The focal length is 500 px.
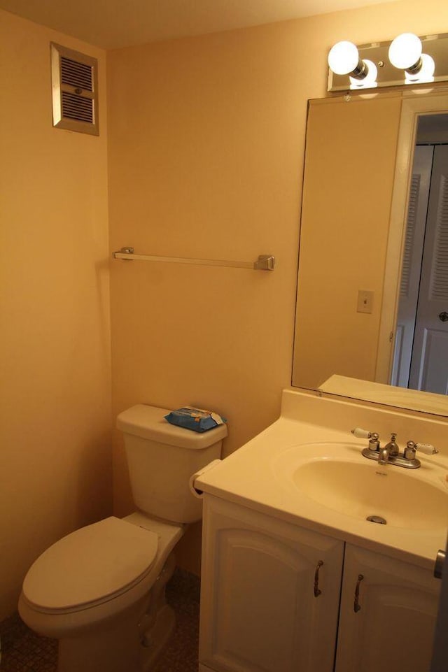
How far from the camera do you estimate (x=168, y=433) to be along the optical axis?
5.94 ft

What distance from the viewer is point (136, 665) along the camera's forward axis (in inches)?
67.9

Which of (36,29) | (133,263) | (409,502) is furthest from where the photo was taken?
(133,263)

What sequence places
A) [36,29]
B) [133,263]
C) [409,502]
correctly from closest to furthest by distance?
1. [409,502]
2. [36,29]
3. [133,263]

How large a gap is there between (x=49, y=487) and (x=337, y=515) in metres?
1.29

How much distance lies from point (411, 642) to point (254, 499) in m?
0.45

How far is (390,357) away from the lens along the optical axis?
62.2 inches

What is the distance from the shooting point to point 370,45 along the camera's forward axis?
1460 mm

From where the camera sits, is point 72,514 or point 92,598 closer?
point 92,598

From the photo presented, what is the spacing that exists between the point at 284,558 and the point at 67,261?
1341 millimetres

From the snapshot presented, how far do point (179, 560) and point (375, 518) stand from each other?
1085 mm

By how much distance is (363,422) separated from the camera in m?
1.63

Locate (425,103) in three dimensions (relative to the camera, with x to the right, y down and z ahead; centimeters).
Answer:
(58, -67, 143)

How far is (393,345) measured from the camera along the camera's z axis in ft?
5.18

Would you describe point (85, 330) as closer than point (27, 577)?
No

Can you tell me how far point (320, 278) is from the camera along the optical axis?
166cm

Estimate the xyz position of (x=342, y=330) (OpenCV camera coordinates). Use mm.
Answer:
(390, -18, 1650)

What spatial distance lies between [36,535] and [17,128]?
1.52 m

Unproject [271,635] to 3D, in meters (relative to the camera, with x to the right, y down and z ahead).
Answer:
(0.12, 0.77, 1.29)

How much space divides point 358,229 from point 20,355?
1.26 m

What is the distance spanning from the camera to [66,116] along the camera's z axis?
73.4 inches

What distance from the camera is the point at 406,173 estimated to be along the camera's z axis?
1.47 metres

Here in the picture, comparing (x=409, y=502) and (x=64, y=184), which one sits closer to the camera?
(x=409, y=502)
